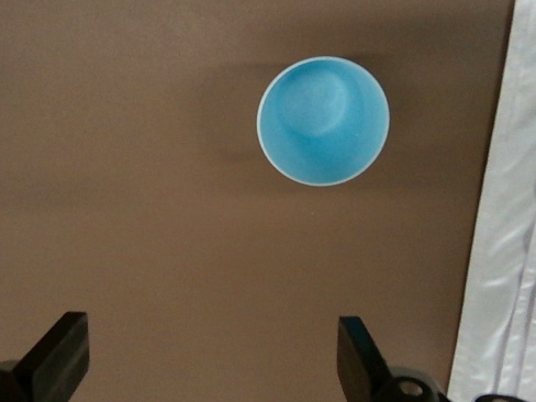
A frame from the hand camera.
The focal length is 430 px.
If the robot picked up the blue cup @ [323, 109], which horizontal direction would it need to carry it to reach the white cloth @ [524, 326]?
Answer:
right
Which way in the image, up or down, should the robot move the white cloth @ [524, 326] to put it at the blue cup @ [323, 109]?
Answer:
up
